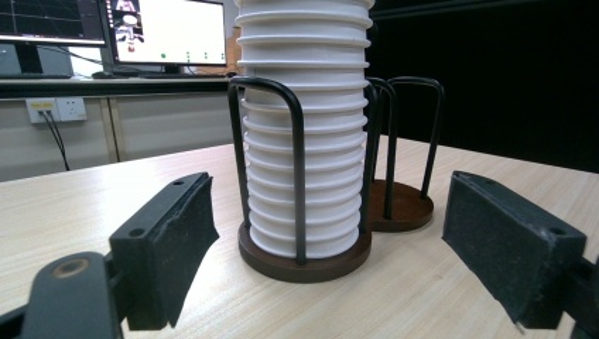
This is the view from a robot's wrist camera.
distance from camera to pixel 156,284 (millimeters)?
66 millimeters
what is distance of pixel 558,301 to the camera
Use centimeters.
6.6 centimeters
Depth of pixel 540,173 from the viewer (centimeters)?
43.3 centimeters
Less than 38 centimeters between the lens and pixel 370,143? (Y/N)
Y
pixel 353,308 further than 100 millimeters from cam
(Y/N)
Y
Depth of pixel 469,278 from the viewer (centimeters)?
21.0 centimeters
